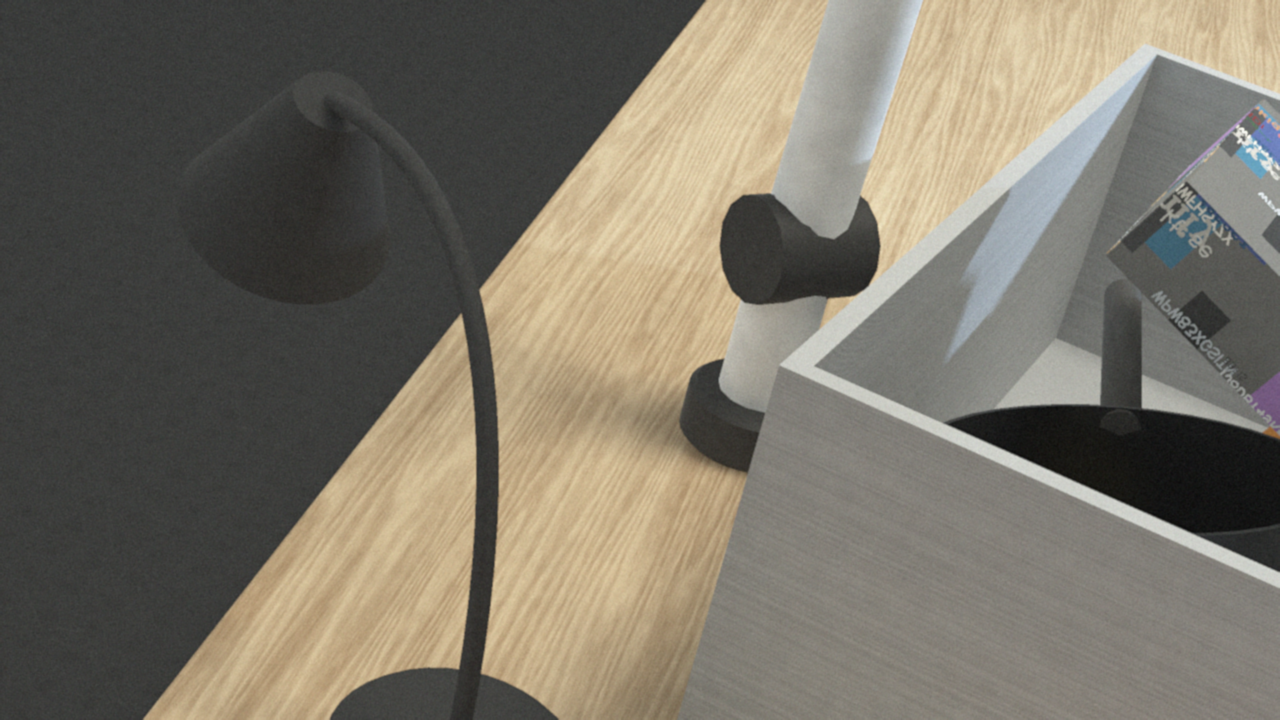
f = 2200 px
What's the range from the camera to the spot at (18, 533)? Answer: about 2.44 m
If I drew a straight line from the spot at (160, 249) to the spot at (269, 422), how long would it be? Answer: about 0.44 m
farther from camera: the spot at (1177, 501) than the spot at (305, 375)? Answer: no
